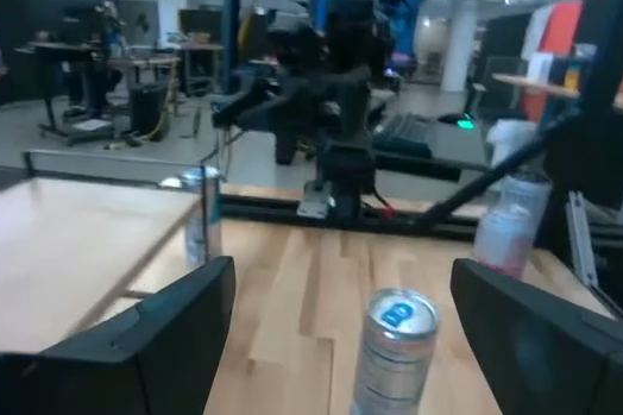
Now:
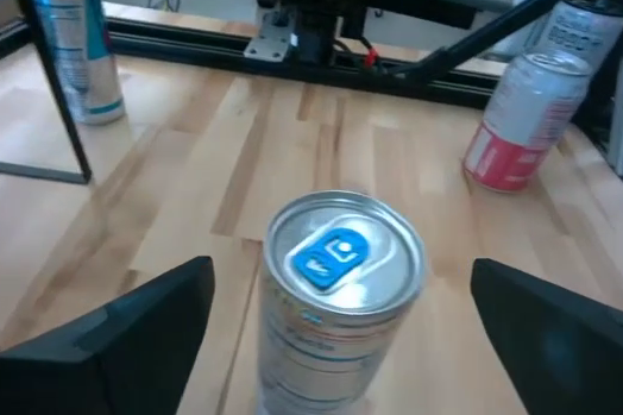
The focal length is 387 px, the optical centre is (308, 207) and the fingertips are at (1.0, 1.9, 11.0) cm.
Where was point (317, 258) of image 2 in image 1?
[390, 314]
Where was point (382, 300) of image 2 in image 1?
[421, 330]
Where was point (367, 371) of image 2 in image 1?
[418, 377]
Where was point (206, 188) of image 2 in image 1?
[288, 306]
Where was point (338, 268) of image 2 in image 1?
[399, 317]
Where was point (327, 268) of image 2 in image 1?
[395, 317]
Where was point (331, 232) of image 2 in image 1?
[395, 304]
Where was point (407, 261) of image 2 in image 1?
[430, 315]
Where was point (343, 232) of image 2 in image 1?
[400, 304]
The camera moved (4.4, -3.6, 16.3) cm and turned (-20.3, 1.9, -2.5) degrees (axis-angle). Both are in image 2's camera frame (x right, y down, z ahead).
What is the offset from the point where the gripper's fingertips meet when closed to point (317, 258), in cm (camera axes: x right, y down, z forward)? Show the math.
Match in image 1: (390, 314)
Lens distortion: small
Without the rotation = (390, 314) rotated by (20.3, -1.9, 2.5) degrees = (372, 177)
Shift in y = 177 - 258 = -81 px
Pixels from centre = 177 - 207 = -30 px
Depth = (focal length * move down - pixels from centre * move ahead) / shift = (387 * (-3.6) - (-30) * 16.3) / (-81) = (-1393.2 - (-489)) / (-81) = -904.2 / (-81) = 11.2 cm
Right of the camera = (x - centre x) * depth / focal length = (317 - 308) * 11.2 / 387 = 0.3 cm
Down from the camera = (y - centre y) * depth / focal length = (258 - 207) * 11.2 / 387 = 1.5 cm
From the fingertips = (right, down, depth) - fingertips = (0.3, 1.5, 11.2) - (1.0, 1.9, 11.0) = (-0.7, -0.4, 0.2) cm
Between the fingers? yes
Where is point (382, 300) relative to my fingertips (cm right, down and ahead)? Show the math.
Match in image 1: (421, 330)
Lens distortion: small
Without the rotation = (421, 330) rotated by (20.3, -1.9, 2.5) degrees = (400, 193)
Shift in y = 193 - 300 = -107 px
Pixels from centre = 193 - 207 = -14 px
Depth = (focal length * move down - pixels from centre * move ahead) / shift = (387 * (-3.6) - (-14) * 16.3) / (-107) = (-1393.2 - (-228.2)) / (-107) = -1165 / (-107) = 10.9 cm
Right of the camera = (x - centre x) * depth / focal length = (382 - 308) * 10.9 / 387 = 2.1 cm
Down from the camera = (y - centre y) * depth / focal length = (300 - 207) * 10.9 / 387 = 2.6 cm
From the fingertips = (right, down, depth) - fingertips = (2.1, 2.6, 10.9) - (1.0, 1.9, 11.0) = (1.1, 0.7, -0.1) cm
Between the fingers? yes
